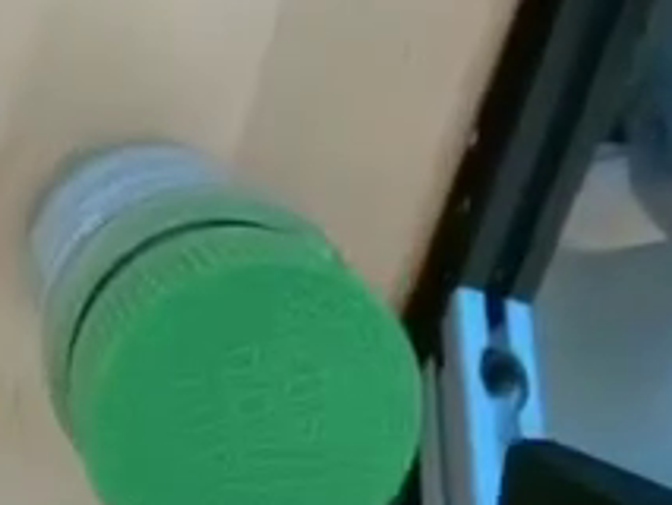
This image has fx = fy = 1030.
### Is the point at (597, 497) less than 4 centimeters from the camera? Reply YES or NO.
NO

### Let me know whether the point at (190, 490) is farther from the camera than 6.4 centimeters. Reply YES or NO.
YES

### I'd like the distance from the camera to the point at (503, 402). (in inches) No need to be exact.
9 inches

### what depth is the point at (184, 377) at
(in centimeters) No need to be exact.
12 centimeters

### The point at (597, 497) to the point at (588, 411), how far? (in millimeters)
1260 millimeters

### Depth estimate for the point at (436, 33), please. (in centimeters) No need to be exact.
23 centimeters

